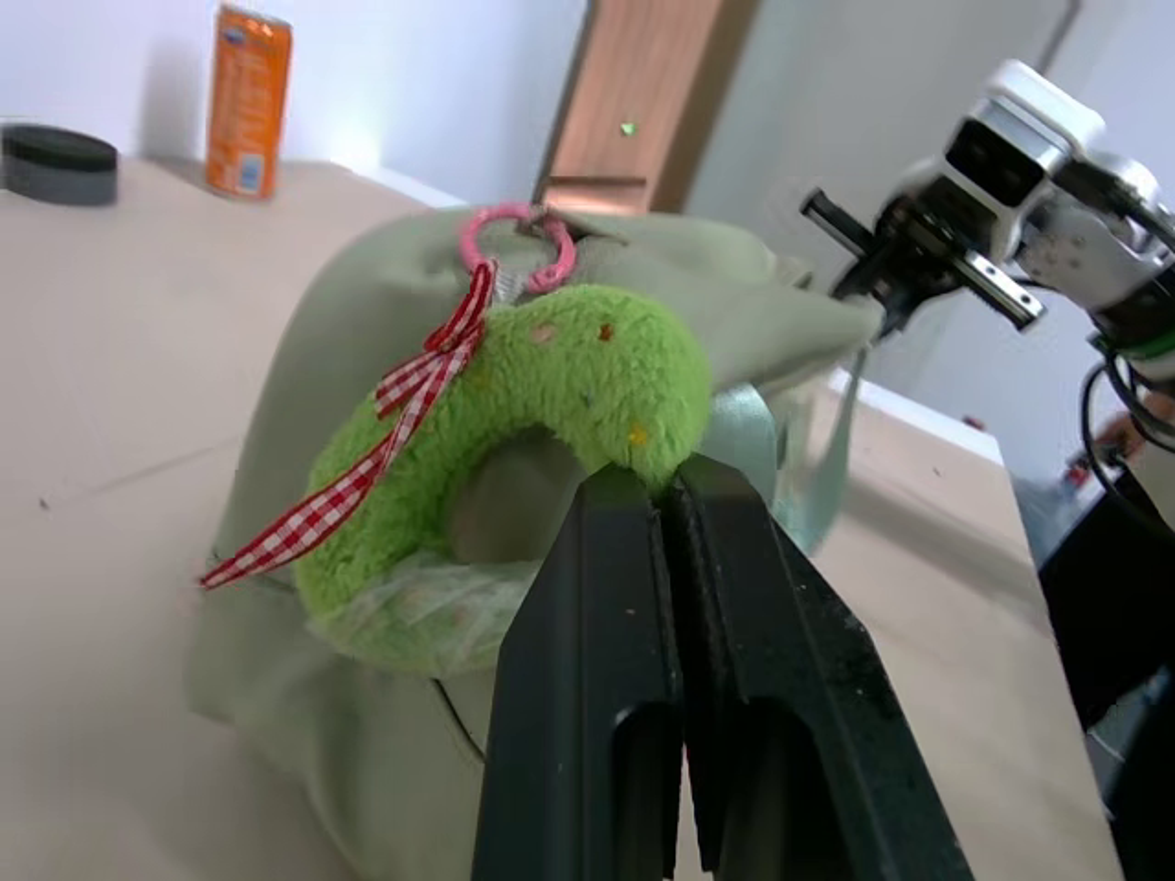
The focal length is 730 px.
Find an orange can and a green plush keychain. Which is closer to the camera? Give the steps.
Orange can: at (245, 101), depth ~ 59.3 cm
Green plush keychain: at (553, 393), depth ~ 10.3 cm
Comparison: 10.3 < 59.3
Closer to the camera: green plush keychain
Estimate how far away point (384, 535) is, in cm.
11.7
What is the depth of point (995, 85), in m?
0.294
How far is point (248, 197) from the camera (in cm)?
63.4
